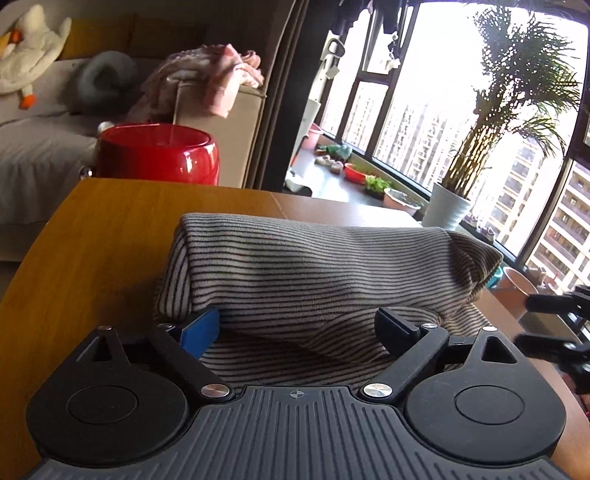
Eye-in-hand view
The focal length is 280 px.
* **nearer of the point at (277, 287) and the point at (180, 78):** The point at (277, 287)
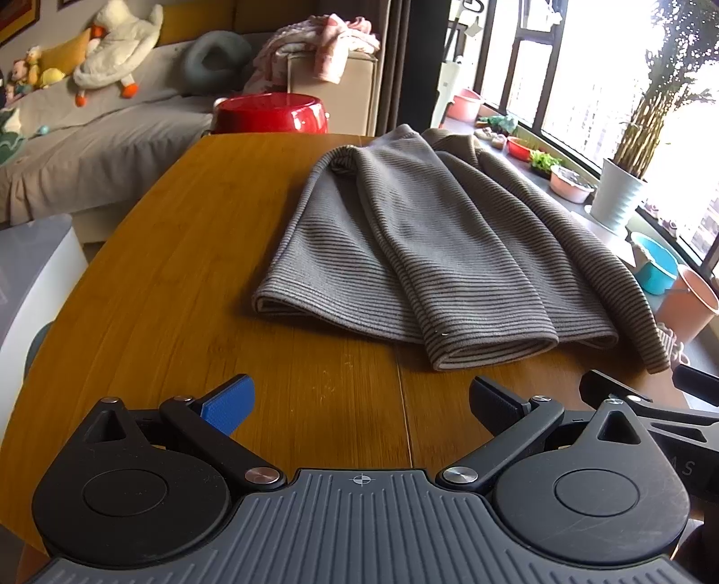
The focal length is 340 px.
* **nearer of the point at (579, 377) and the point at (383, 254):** The point at (579, 377)
